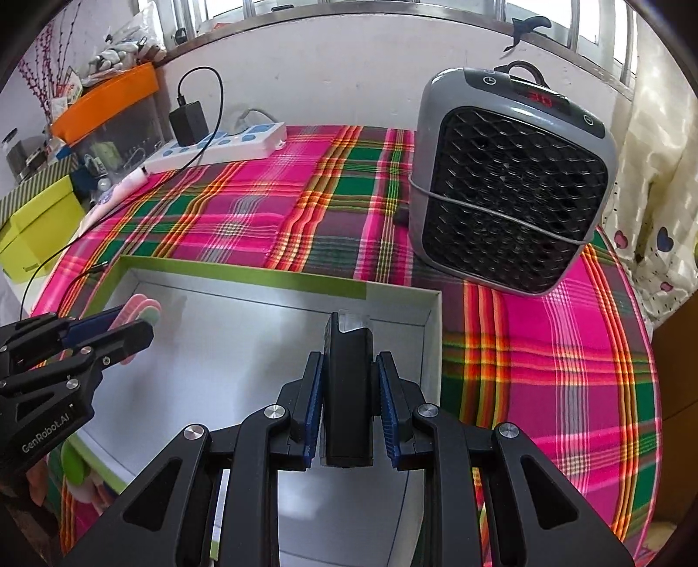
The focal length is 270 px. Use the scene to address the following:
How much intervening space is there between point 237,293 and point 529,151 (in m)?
0.186

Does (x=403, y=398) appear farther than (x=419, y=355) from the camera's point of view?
No

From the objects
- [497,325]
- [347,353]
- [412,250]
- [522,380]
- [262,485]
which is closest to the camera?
[262,485]

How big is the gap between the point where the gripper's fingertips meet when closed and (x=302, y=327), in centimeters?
4.3

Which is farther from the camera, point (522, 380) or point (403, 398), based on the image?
point (522, 380)

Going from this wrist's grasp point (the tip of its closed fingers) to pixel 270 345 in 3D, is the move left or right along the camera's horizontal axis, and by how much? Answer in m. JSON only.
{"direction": "left", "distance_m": 0.046}

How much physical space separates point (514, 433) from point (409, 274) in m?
0.129

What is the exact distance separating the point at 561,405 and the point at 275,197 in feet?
0.950

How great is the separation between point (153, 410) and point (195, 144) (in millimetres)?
371

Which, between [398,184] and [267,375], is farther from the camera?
[398,184]

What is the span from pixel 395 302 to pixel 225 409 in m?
0.112

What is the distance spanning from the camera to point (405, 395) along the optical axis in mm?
87

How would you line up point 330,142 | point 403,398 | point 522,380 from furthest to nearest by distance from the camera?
point 330,142 → point 522,380 → point 403,398

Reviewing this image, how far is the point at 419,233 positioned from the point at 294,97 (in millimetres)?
410

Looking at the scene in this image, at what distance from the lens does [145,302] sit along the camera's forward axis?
134mm

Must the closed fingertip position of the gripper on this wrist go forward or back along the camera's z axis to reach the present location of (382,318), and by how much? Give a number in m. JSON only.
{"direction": "forward", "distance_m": 0.025}

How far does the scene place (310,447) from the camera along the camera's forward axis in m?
0.071

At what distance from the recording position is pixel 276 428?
7.2cm

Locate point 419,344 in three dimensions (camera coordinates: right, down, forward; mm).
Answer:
(42, 30, 148)

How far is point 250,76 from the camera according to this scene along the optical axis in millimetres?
352

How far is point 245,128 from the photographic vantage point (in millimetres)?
315

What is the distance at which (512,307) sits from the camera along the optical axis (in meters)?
0.159

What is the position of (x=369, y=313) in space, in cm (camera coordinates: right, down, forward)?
(1.3, 1.2, 15.2)

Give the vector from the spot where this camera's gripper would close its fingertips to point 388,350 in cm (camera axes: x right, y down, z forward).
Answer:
(2.2, -0.4, 1.8)

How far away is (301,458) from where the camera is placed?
0.065m

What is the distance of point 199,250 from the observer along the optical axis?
0.206 metres

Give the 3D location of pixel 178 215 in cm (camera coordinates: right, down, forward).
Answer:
(-18.5, -8.4, 24.3)
